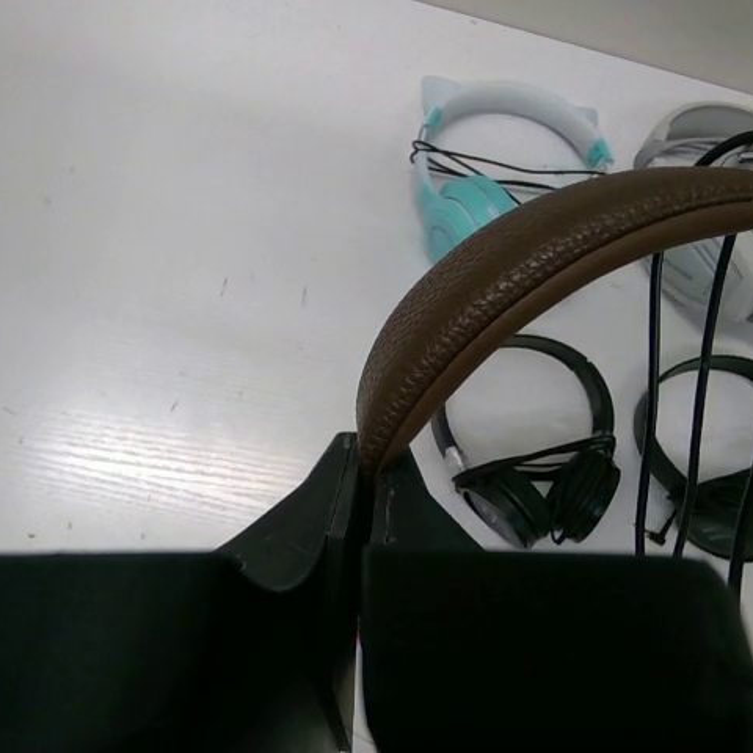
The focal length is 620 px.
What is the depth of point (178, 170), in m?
0.506
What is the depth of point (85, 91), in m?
0.507
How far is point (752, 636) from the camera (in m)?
0.503
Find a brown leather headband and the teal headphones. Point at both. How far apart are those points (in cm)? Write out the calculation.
Brown leather headband: pixel (571, 236), depth ≈ 10.6 cm
Teal headphones: pixel (469, 203), depth ≈ 46.3 cm
Gap in the image plane ≈ 11.2 cm
Depth gap = 46.3 − 10.6 = 35.7 cm
Total distance = √(gap in the image plane² + depth gap²) = √(11.2² + 35.7²) = 37.4 cm
